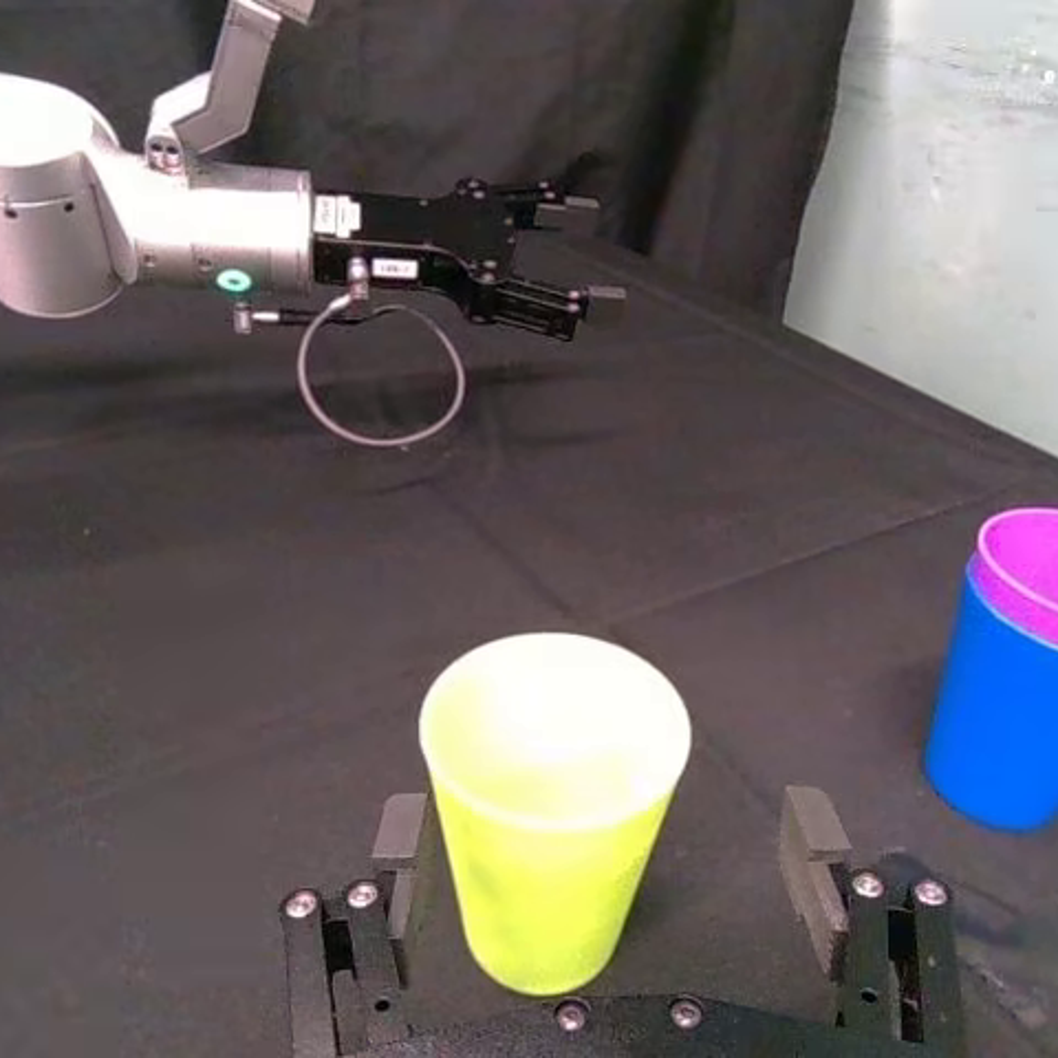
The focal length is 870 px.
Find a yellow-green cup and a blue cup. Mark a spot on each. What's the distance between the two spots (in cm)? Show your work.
Yellow-green cup: at (554, 737), depth ~ 24.0 cm
Blue cup: at (1030, 715), depth ~ 25.4 cm
Difference across the image ~ 14.0 cm
Depth difference = 25.4 - 24.0 = 1.4 cm
Distance = sqrt(difference across the image**2 + depth difference**2) = sqrt(14.0**2 + 1.4**2) = 14.1 cm
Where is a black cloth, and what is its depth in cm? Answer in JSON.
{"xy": [177, 611], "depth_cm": 36.0}
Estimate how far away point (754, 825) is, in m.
0.282
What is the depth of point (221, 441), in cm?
48.5
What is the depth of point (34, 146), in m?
0.350
